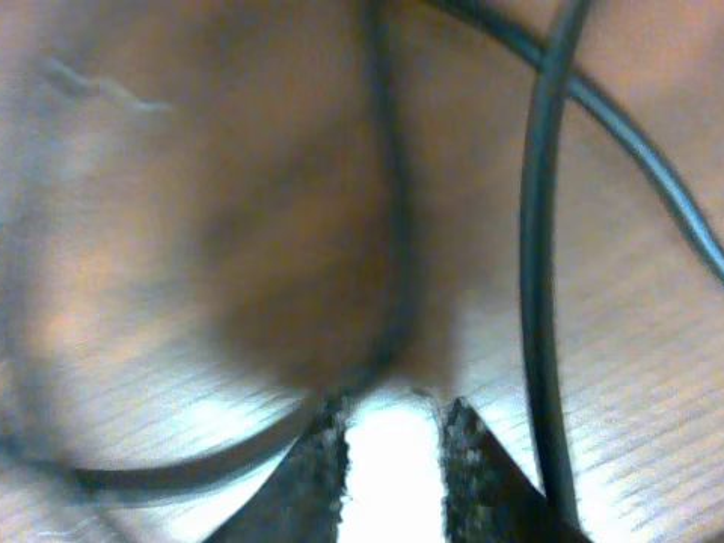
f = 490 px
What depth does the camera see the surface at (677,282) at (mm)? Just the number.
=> 101
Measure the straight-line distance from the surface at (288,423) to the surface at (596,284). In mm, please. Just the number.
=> 73
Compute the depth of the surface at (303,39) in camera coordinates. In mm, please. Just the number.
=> 94
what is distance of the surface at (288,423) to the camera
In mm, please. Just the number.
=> 109
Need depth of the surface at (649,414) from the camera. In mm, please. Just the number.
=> 107
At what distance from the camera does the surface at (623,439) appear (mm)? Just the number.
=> 109
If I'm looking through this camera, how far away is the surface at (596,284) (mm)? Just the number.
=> 102
